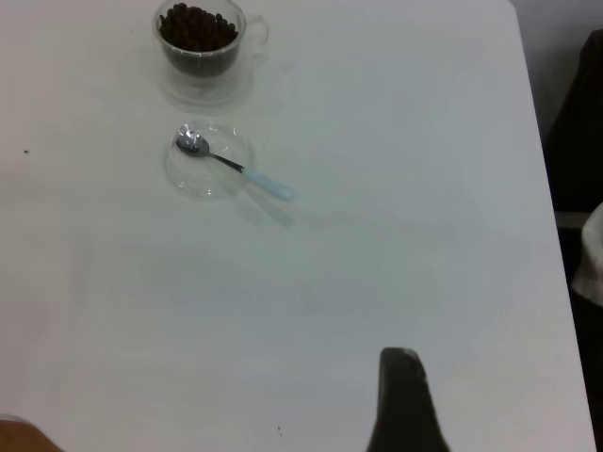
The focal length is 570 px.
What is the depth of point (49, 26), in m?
0.628
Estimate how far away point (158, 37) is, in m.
0.535
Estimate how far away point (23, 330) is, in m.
0.462
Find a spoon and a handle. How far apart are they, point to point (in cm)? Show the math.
Spoon: pixel (191, 143), depth: about 56.0 cm
Handle: pixel (262, 181), depth: about 55.0 cm
Offset in the image plane: about 7.9 cm
Depth offset = 56.0 - 55.0 = 1.0 cm
Total distance = sqrt(offset in the image plane^2 + depth offset^2) = sqrt(7.9^2 + 1.0^2) = 8.0 cm
